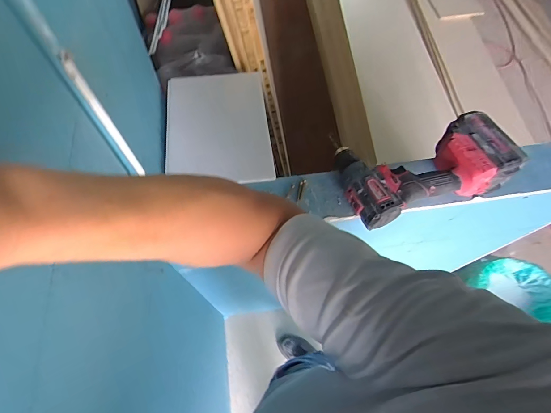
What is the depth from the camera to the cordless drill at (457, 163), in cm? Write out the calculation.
Edge pixels: (344, 197), (520, 147)
Actual size across the line of sight ≈ 29.0 cm
Apparent size = sqrt((520 - 344)^2 + (197 - 147)^2) = 183 px
Focal length ≈ 320 px
Distance from the camera = focal length * actual size / apparent size = 320 * 29.0 / 183 = 50.7 cm
